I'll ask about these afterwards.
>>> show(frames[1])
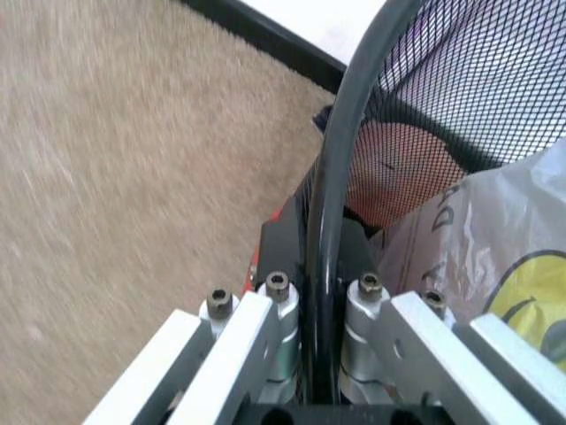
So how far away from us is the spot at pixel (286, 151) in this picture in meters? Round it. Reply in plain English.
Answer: The camera's distance to the spot at pixel (286, 151) comes out to 0.42 m.
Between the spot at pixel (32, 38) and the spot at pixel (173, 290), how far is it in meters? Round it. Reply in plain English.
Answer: The segment joining the spot at pixel (173, 290) and the spot at pixel (32, 38) has a length of 0.30 m.
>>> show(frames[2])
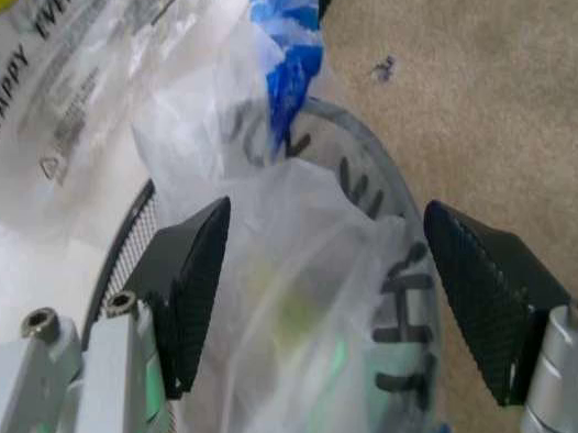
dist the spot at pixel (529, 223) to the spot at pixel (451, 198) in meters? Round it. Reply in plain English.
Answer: Straight-line distance, the spot at pixel (529, 223) to the spot at pixel (451, 198): 0.08 m.
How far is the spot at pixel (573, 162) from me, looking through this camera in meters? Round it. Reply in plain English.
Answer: The distance from the camera to the spot at pixel (573, 162) is 0.38 m.
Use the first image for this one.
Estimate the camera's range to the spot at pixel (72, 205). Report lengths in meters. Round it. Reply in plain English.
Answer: The photo places the spot at pixel (72, 205) at a depth of 0.34 m.
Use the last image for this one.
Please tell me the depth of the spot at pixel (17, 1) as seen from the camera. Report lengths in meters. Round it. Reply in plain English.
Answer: The depth of the spot at pixel (17, 1) is 0.33 m.
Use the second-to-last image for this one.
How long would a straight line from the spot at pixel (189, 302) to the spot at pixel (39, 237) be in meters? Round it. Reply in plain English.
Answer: The straight-line distance between the spot at pixel (189, 302) and the spot at pixel (39, 237) is 0.18 m.
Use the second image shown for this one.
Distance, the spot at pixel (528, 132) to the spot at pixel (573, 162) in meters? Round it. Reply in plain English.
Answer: Measured in 3D, the distance from the spot at pixel (528, 132) to the spot at pixel (573, 162) is 0.05 m.
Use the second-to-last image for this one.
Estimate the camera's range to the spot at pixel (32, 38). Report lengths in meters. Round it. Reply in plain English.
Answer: The depth at the spot at pixel (32, 38) is 0.35 m.
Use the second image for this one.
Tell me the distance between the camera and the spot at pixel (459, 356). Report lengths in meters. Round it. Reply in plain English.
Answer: The estimated depth of the spot at pixel (459, 356) from the camera is 0.36 m.
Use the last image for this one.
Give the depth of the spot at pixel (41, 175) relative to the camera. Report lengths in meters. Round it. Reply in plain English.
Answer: The spot at pixel (41, 175) sits 0.38 m from the camera.
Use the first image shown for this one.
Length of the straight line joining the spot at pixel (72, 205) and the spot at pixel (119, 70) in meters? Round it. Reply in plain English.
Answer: A straight line from the spot at pixel (72, 205) to the spot at pixel (119, 70) would be 0.14 m long.
